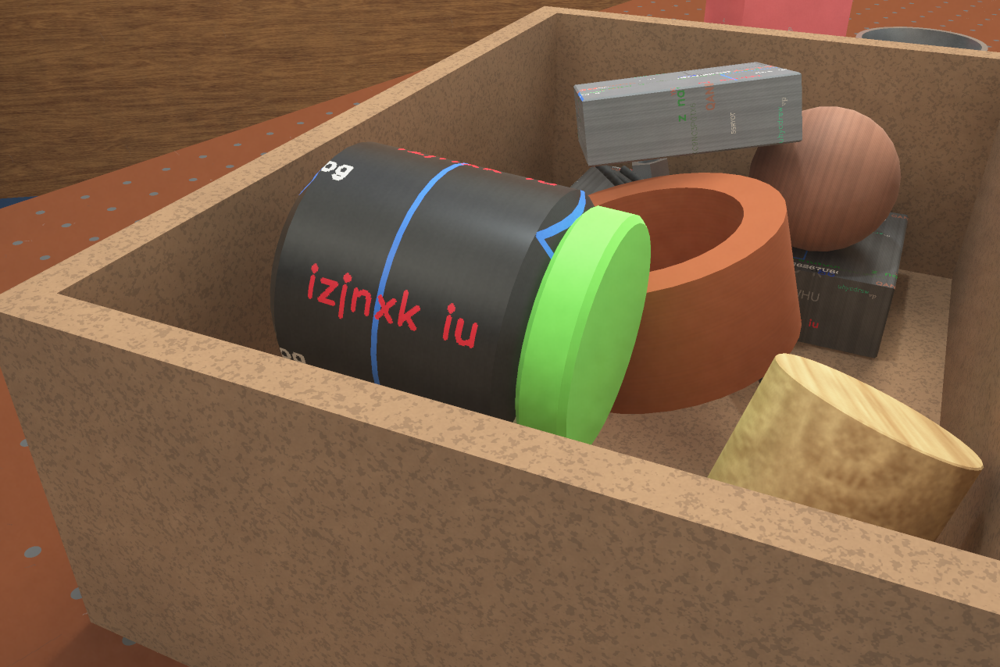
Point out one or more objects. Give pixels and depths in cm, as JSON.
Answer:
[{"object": "nut", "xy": [651, 168], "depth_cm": 49.1}, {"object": "box", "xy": [688, 113], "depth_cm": 37.4}]

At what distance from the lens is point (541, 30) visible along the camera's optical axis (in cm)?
49.5

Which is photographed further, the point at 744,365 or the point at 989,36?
the point at 989,36

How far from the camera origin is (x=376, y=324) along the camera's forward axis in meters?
0.247

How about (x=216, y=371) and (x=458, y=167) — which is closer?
(x=216, y=371)

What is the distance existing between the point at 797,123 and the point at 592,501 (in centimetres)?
25.6

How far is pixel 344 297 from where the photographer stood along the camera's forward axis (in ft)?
0.816

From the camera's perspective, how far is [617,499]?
171 mm

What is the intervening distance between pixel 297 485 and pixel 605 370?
0.099 meters

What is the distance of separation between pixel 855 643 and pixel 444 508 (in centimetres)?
8.4

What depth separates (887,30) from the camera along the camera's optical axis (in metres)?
0.520

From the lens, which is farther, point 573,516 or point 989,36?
point 989,36

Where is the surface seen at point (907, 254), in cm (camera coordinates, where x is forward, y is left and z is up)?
(49.2, -22.2, 4.3)

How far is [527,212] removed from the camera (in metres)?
0.243

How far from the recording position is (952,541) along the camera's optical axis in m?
0.273

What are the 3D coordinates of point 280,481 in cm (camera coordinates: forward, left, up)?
(21.4, 5.2, -3.5)

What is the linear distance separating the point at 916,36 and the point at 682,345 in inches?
12.94

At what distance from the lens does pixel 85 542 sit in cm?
27.1
